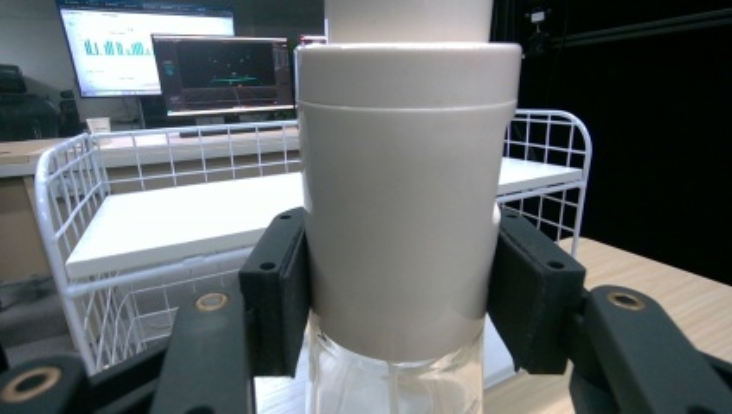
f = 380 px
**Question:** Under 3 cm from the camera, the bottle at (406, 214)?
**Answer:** No.

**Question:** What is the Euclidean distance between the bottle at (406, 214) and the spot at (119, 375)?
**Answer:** Roughly 5.5 cm.

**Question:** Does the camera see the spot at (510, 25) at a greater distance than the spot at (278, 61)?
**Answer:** No.

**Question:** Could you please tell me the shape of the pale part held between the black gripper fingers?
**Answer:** It is roughly cylindrical.

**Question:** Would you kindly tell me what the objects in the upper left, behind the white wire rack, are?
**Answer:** They are computer monitors.

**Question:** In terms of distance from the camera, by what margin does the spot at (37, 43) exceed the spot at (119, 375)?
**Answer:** Roughly 324.0 cm.

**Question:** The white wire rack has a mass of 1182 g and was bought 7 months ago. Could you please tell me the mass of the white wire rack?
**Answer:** The white wire rack has a mass of 1182 g.

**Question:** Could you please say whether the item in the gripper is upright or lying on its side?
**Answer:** It is upright.

